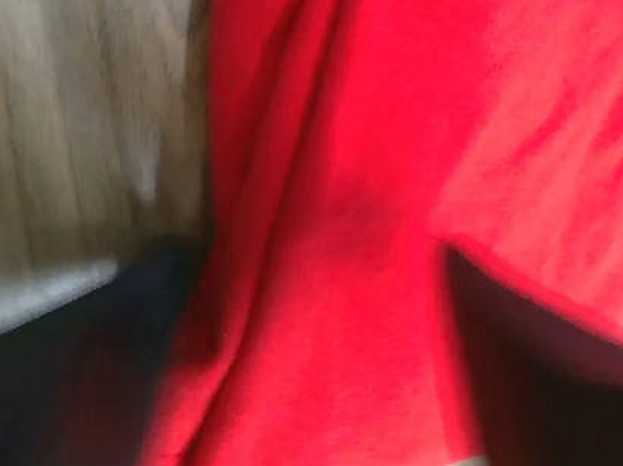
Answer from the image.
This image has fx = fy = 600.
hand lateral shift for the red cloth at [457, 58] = 37 mm right
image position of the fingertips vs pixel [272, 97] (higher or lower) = lower
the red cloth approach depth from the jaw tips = 32 mm
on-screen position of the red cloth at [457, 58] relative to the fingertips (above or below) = above
